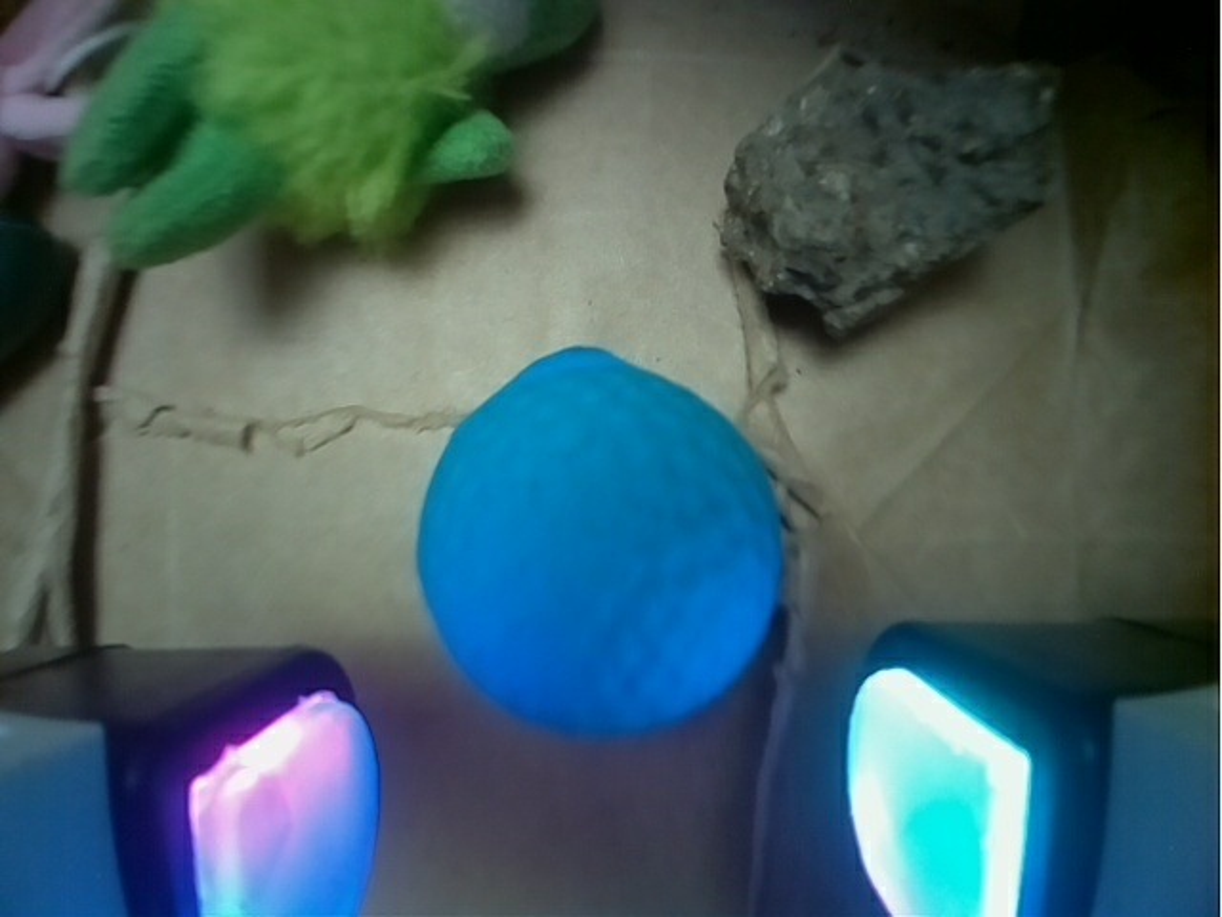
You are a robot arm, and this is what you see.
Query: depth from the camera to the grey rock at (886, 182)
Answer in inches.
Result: It's about 2.8 inches away.
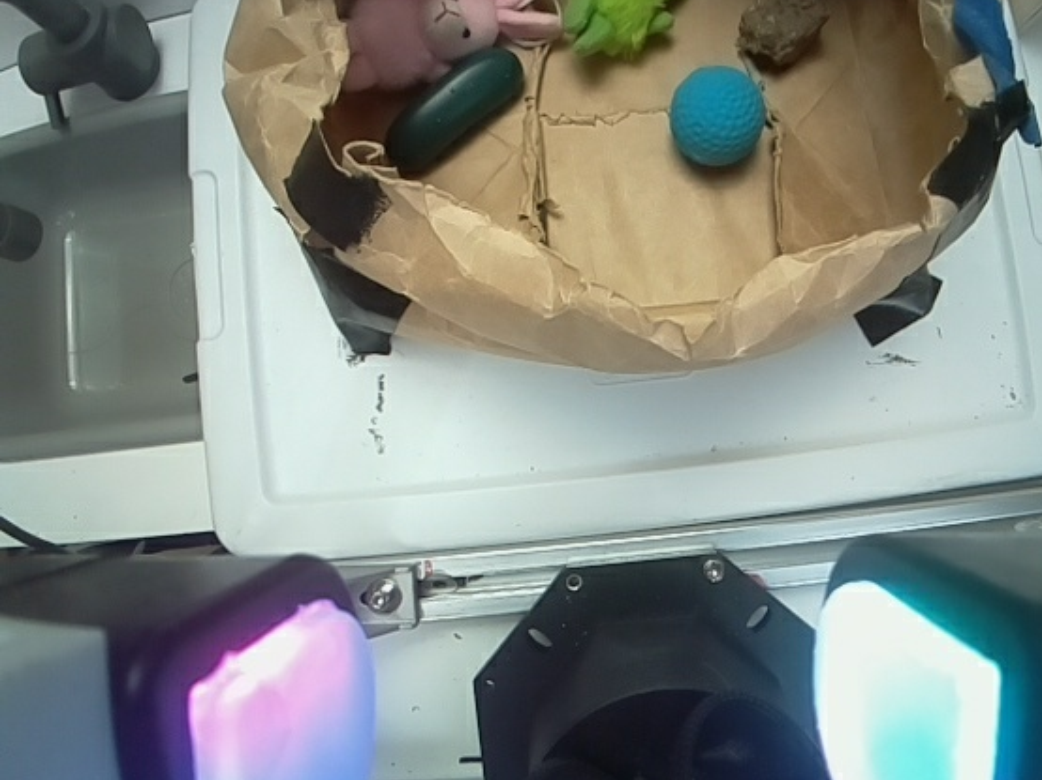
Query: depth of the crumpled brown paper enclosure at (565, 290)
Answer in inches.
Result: It's about 6.2 inches away.
